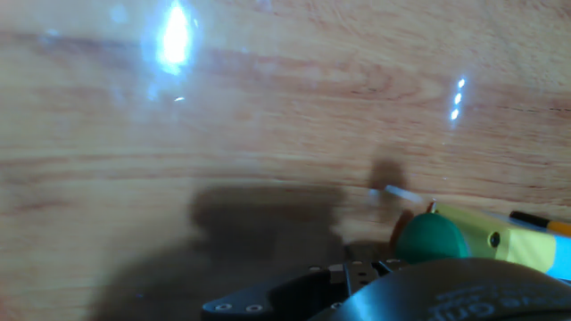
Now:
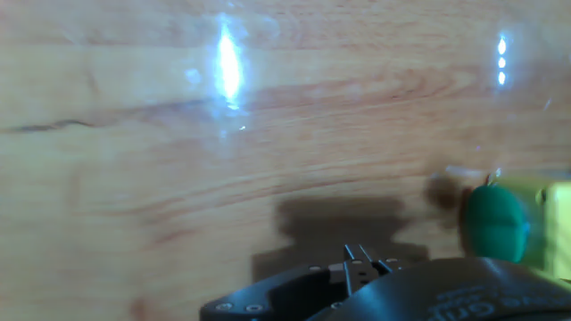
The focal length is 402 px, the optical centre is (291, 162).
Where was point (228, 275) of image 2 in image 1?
[118, 265]
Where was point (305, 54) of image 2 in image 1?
[264, 18]
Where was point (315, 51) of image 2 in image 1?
[276, 17]
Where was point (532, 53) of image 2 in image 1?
[505, 78]
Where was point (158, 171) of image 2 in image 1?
[48, 120]
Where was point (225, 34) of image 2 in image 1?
out of view
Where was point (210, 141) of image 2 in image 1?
[124, 96]
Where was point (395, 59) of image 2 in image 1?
[365, 50]
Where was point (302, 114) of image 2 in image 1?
[246, 89]
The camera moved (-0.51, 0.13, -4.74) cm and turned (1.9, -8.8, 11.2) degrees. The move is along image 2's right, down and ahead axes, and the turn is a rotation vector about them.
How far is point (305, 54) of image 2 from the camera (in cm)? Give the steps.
Match in image 1: (264, 18)
Lens distortion: small
Corrected for the turn = (264, 18) rotated by (-1.9, 8.8, -11.2) degrees = (300, 35)
Parallax in y = 35 - 54 = -19 px
Pixels from centre = 35 - 162 = -127 px
Depth = (focal length * move down - pixels from centre * move ahead) / parallax = (402 * 0.13 - (-127) * (-4.74)) / (-19) = (52.26 - 601.98) / (-19) = -549.72 / (-19) = 28.9 cm
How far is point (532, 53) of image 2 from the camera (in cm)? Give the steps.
Match in image 1: (505, 78)
Lens distortion: small
Corrected for the turn = (505, 78) rotated by (-1.9, 8.8, -11.2) degrees = (567, 35)
Parallax in x = 567 - 532 = 35 px
Pixels from centre = 567 - 291 = 276 px
Depth = (focal length * move right - pixels from centre * move ahead) / parallax = (402 * (-0.51) - 276 * (-4.74)) / 35 = (-205.02 - (-1308.24)) / 35 = 1103.22 / 35 = 31.5 cm
